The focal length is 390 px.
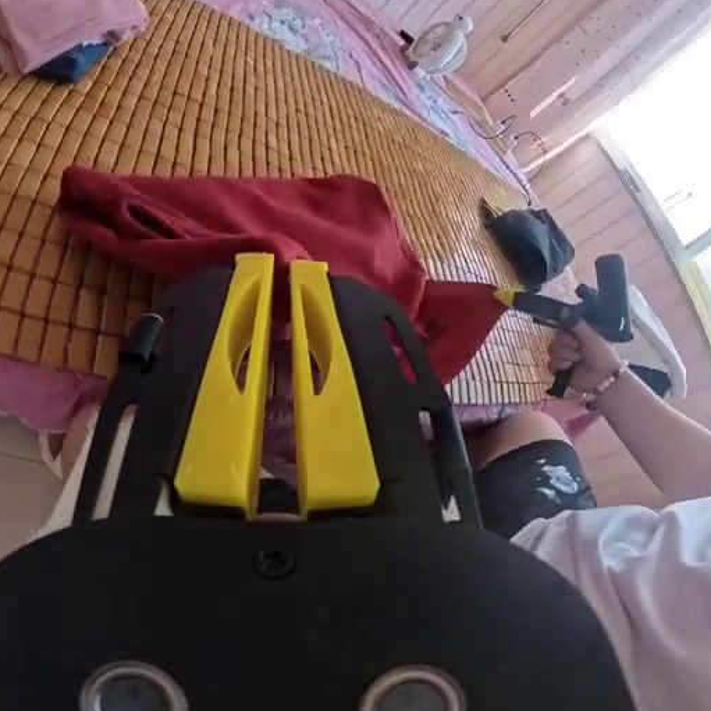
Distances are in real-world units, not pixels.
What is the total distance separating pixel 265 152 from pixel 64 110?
0.28 m

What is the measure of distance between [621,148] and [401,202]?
1.73 meters

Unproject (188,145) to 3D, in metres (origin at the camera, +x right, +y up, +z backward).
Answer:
(-0.201, 0.250, -0.399)

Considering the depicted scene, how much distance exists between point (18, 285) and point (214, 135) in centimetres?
32.5

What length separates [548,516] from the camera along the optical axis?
48.4 centimetres

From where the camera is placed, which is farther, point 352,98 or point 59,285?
point 352,98

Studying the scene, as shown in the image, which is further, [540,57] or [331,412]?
[540,57]

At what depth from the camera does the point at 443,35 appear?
106.0cm

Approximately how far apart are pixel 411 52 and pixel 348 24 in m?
0.29

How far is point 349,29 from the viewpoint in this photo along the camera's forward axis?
3.126 feet

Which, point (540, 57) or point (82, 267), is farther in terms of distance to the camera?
point (540, 57)

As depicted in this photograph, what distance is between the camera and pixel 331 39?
2.753ft

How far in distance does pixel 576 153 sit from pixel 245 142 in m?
1.91

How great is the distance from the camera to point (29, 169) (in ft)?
0.85

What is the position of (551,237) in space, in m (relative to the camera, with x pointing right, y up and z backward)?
(0.564, 0.300, -1.014)

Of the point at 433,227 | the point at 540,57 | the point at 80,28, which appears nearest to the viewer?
the point at 80,28

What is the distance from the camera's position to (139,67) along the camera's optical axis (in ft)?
1.25

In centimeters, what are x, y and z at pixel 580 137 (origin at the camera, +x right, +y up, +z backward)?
(119.2, 100.1, -161.8)

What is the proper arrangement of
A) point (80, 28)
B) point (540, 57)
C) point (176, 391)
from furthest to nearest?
point (540, 57), point (80, 28), point (176, 391)

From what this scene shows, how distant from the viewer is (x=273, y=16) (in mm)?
694

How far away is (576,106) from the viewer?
60.49 inches

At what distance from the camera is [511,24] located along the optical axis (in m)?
1.50

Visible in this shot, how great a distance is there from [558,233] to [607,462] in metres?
1.11
